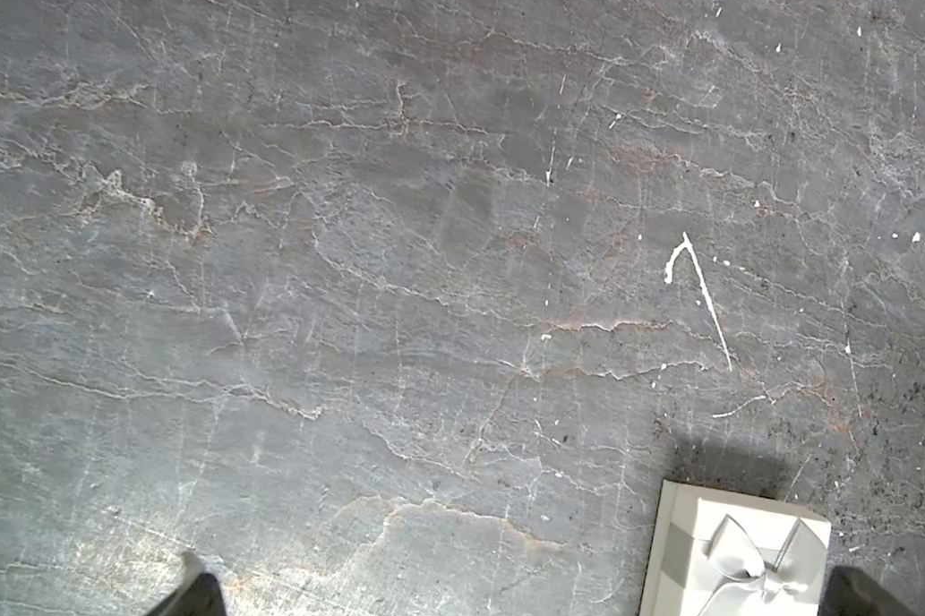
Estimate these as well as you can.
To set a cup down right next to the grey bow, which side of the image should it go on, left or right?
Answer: Right.
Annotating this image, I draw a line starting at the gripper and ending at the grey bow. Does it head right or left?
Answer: Right.
